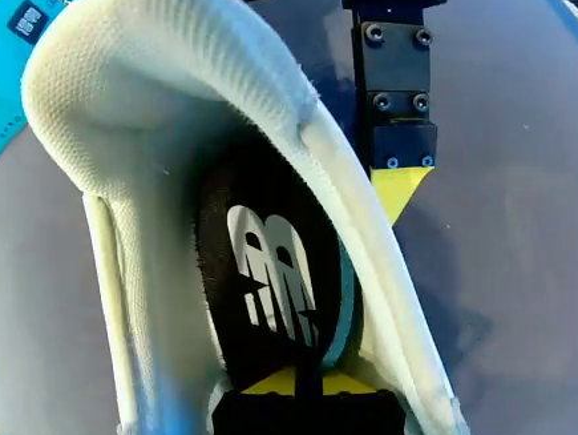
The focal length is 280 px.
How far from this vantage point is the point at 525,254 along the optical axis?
118 mm

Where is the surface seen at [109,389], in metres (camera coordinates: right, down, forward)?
(-0.129, 0.112, 0.139)

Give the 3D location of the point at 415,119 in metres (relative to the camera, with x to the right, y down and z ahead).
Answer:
(0.035, -0.029, 0.071)

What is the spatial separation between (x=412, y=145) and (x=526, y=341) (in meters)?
0.14

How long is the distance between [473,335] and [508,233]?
2.38 inches

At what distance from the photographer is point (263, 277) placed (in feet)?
0.33

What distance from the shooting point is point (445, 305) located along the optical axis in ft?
0.40

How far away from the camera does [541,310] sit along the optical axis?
110 millimetres

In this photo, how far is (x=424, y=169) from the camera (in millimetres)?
78

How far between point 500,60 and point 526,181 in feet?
0.31

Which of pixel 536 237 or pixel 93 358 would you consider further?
pixel 93 358

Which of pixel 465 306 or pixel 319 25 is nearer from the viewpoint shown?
pixel 465 306

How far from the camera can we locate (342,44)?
151mm

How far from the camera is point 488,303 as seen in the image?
0.12 meters

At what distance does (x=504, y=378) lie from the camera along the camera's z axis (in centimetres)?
10.7

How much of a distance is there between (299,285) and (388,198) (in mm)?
41
